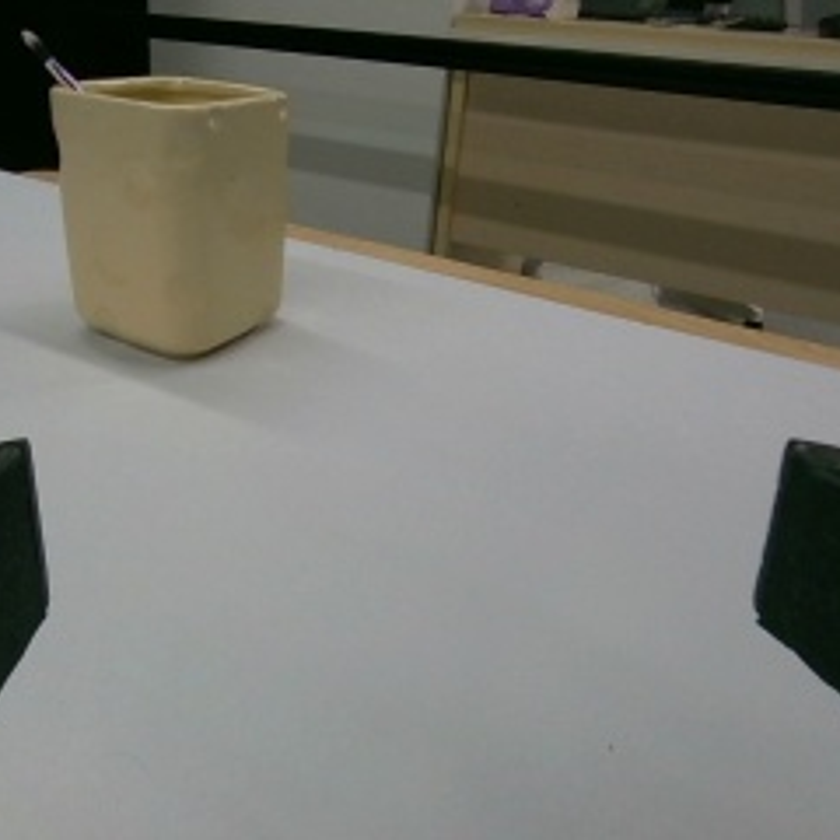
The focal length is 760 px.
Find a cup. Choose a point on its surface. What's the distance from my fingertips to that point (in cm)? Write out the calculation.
Where the fingertips would meet: pixel (391, 463), depth ≈ 11.2 cm
Cup: pixel (169, 141), depth ≈ 29.2 cm
Ahead = object depth − fingertip depth = 29.2 − 11.2 = 18.0 cm
Right of the fingertips ≈ -7.1 cm
Down from the fingertips ≈ -11.3 cm
Distance = √(ahead² + right² + down²) = √(18.0² + (-7.1)² + (-11.3)²) = 22.4 cm
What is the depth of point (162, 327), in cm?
33.3
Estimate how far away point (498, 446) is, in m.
0.295
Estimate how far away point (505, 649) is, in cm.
20.4
